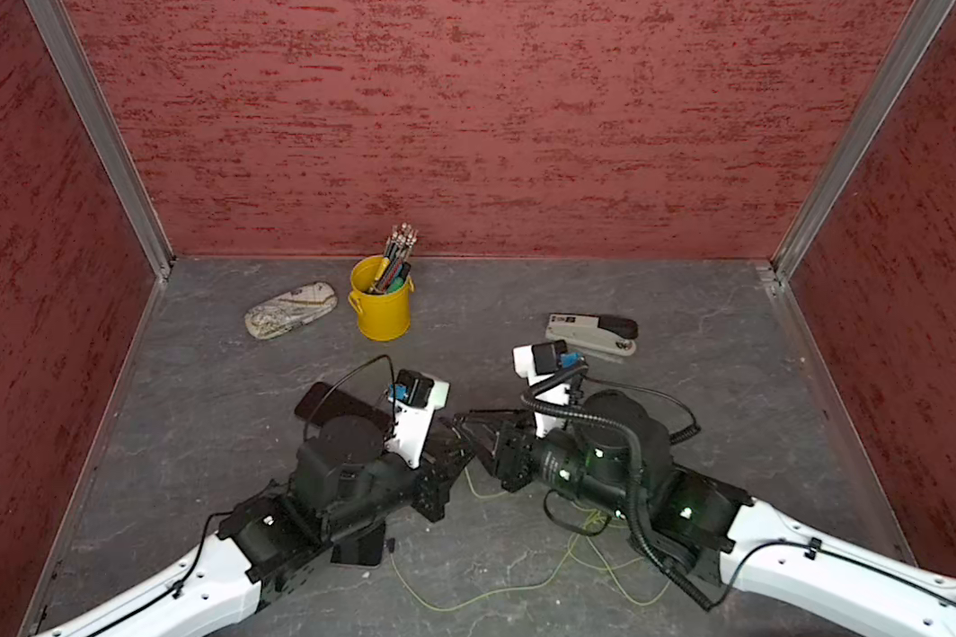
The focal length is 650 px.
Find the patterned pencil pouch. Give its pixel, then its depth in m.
(296, 305), 1.122 m
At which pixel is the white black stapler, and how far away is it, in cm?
(597, 334), 108.9 cm
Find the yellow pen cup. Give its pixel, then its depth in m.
(385, 317), 1.084 m
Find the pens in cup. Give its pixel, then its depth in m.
(393, 278), 1.049 m
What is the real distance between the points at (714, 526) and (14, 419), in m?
0.84
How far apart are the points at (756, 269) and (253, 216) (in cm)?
94.8
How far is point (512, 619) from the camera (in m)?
0.84
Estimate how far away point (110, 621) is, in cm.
47.0
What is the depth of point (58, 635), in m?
0.46
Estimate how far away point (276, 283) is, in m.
1.22
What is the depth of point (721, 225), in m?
1.20
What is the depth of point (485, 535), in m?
0.90
